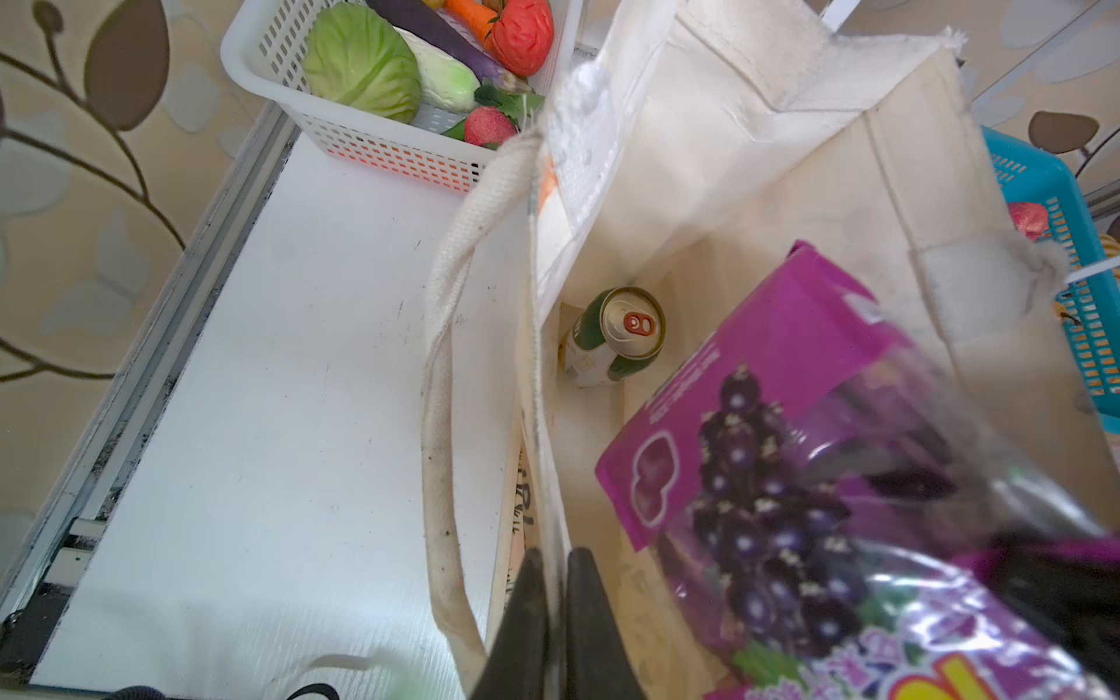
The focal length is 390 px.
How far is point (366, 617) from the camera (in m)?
0.299
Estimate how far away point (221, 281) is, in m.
0.366
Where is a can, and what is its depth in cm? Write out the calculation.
Location: (612, 343)
Edges: (584, 310), (642, 368)
Apparent size = √((642 − 584)² + (368 − 310)²) = 82 px
Actual size ≈ 6.1 cm
Distance from the camera = focal length × actual size ÷ apparent size = 390 × 6.1 ÷ 82 = 29.0 cm
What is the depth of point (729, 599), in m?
0.129
